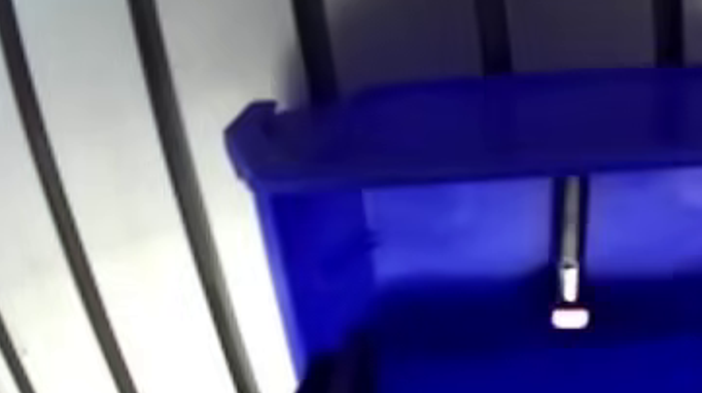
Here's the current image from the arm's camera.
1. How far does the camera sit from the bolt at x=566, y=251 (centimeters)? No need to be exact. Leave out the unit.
21
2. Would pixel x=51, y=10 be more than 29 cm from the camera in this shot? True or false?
False.
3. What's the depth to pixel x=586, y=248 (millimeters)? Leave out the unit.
215
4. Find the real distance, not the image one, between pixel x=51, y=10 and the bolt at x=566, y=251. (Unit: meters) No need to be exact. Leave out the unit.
0.17
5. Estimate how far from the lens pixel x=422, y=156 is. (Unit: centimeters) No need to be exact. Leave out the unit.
15
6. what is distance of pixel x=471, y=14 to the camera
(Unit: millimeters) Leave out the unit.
201
